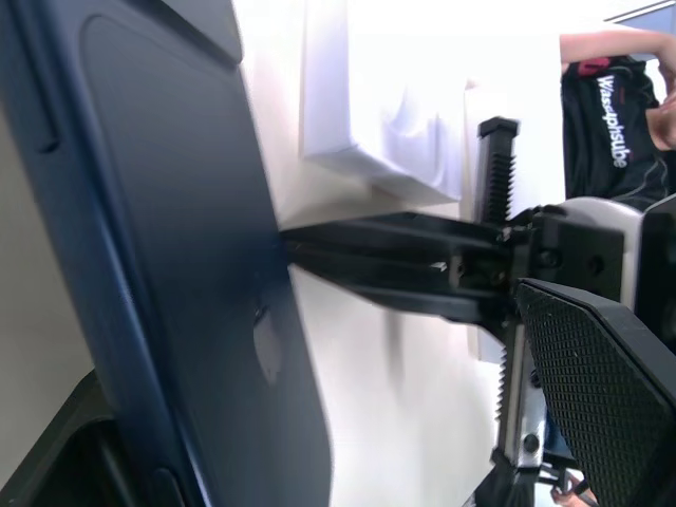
For the spot at [171, 324] versus the spot at [326, 35], the deeper object is the spot at [326, 35].
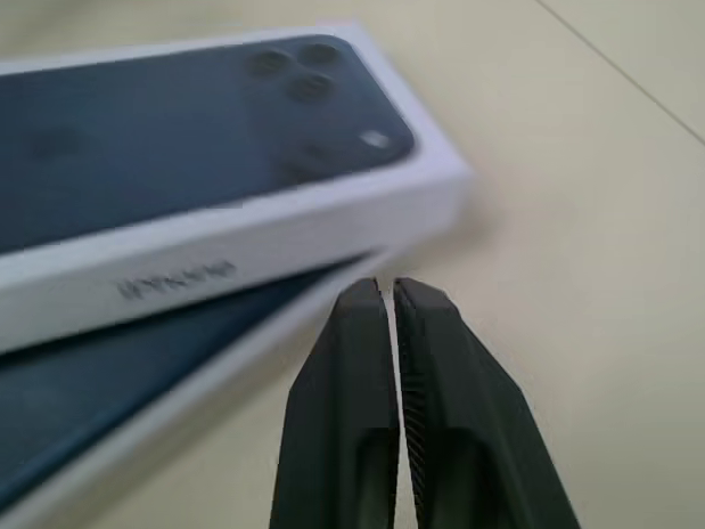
For the spot at [287, 195] versus the spot at [652, 116], the deeper object is the spot at [652, 116].
